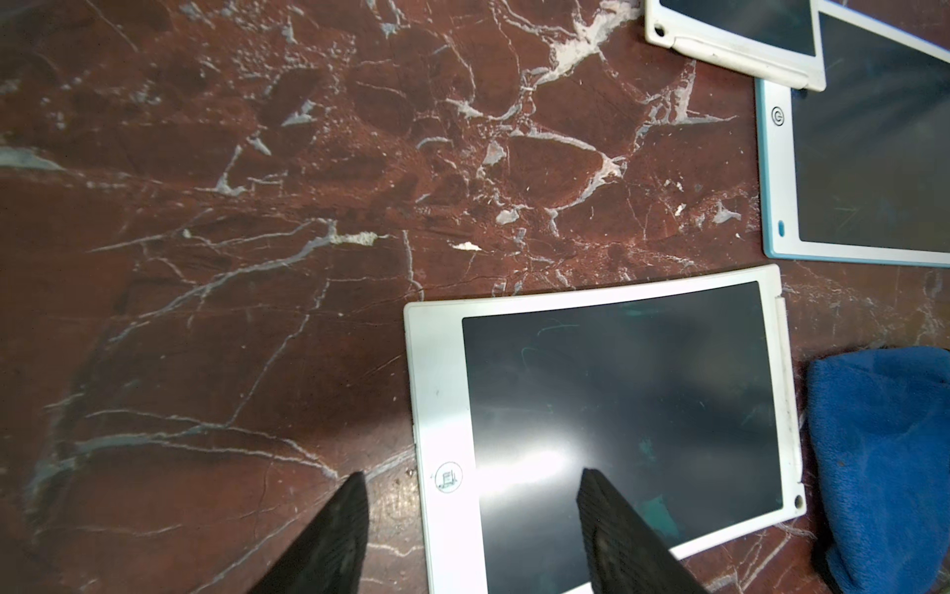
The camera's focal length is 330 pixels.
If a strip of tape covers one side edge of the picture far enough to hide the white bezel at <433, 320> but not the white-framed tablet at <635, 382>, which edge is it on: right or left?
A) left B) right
A
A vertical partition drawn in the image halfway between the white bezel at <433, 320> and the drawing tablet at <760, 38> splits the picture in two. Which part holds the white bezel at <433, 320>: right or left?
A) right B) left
B
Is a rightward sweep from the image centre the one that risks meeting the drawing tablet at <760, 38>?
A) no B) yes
B
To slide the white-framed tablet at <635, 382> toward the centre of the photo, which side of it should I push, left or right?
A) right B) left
A
